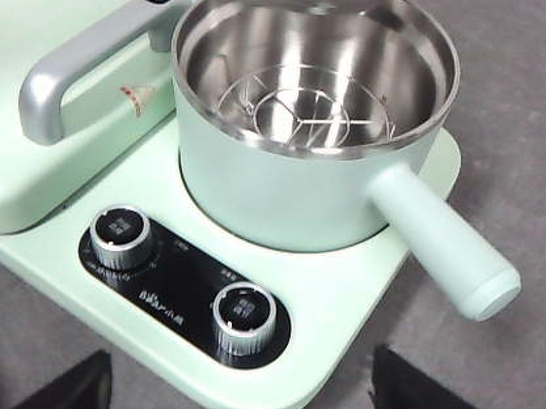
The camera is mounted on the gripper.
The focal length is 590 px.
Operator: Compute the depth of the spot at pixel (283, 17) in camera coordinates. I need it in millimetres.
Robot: The depth is 383 mm.
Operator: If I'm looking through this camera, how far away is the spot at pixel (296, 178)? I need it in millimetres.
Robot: Roughly 298 mm.
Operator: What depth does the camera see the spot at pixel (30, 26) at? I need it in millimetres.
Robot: 407 mm or so.
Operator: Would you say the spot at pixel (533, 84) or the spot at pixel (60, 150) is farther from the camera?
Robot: the spot at pixel (533, 84)
